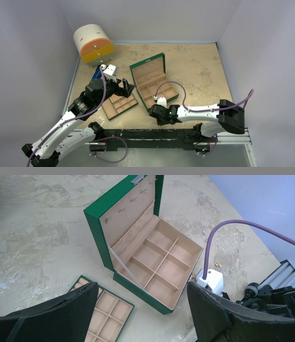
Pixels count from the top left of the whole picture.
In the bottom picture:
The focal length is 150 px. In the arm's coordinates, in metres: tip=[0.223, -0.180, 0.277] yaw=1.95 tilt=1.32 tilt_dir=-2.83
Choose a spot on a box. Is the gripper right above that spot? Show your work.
Box: at (139, 293)
Spot straight below the gripper: (118, 316)
Error right in the picture ~ 0.044 m
Error up in the picture ~ 0.054 m
Picture right, in the arm's axes = (cos(yaw), sin(yaw)) = (cos(1.95), sin(1.95)) = (-0.370, 0.929)
Picture up, in the arm's axes = (-sin(yaw), cos(yaw)) = (-0.929, -0.370)
Move = error right * picture right + error up * picture up = 0.044 * (-0.370, 0.929) + 0.054 * (-0.929, -0.370) = (-0.066, 0.021) m
Goal = tip + move = (0.223, -0.180) + (-0.066, 0.021) = (0.157, -0.159) m
Length of the move = sqrt((-0.066)**2 + 0.021**2) = 0.069 m
Lined up (within 0.02 m)? 0.069 >= 0.02, so no
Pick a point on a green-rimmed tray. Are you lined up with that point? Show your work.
Green-rimmed tray: at (111, 307)
Spot straight below the gripper: (118, 316)
Error right in the picture ~ -0.019 m
Error up in the picture ~ 0.022 m
Picture right, in the arm's axes = (cos(yaw), sin(yaw)) = (cos(1.95), sin(1.95)) = (-0.370, 0.929)
Picture up, in the arm's axes = (-sin(yaw), cos(yaw)) = (-0.929, -0.370)
Move = error right * picture right + error up * picture up = -0.019 * (-0.370, 0.929) + 0.022 * (-0.929, -0.370) = (-0.013, -0.026) m
Goal = tip + move = (0.223, -0.180) + (-0.013, -0.026) = (0.210, -0.206) m
Length of the move = sqrt((-0.013)**2 + (-0.026)**2) = 0.029 m
Lined up (within 0.02 m)? 0.029 >= 0.02, so no
